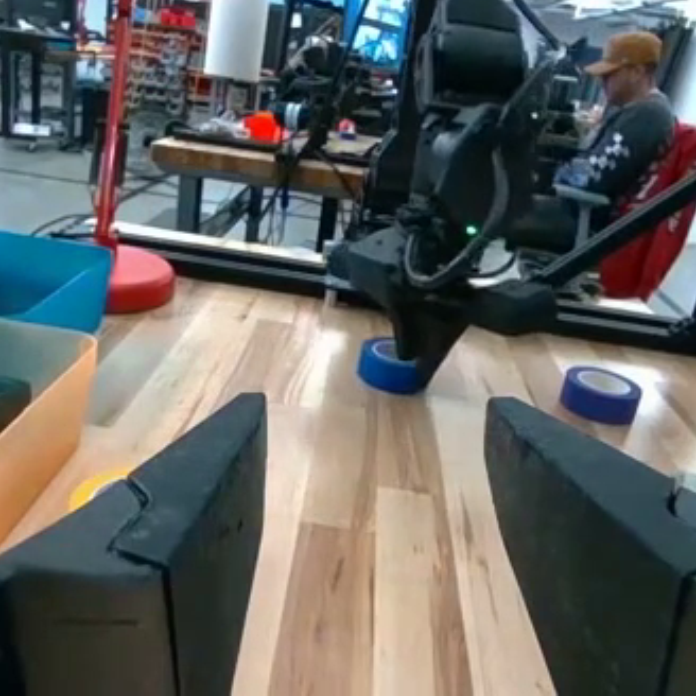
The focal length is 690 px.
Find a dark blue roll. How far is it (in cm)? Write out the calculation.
Position in the image: (599, 395)
Edges: (565, 384), (637, 408)
Span in the image = sqrt((637 - 565)**2 + (408 - 384)**2) = 76 px
Physical span ~ 6.0 cm
Depth = focal length * physical span / span in the image = 690 * 6.0 / 76 = 54.5 cm
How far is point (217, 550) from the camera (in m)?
0.075
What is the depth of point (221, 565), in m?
0.077
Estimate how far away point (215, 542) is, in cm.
7.4
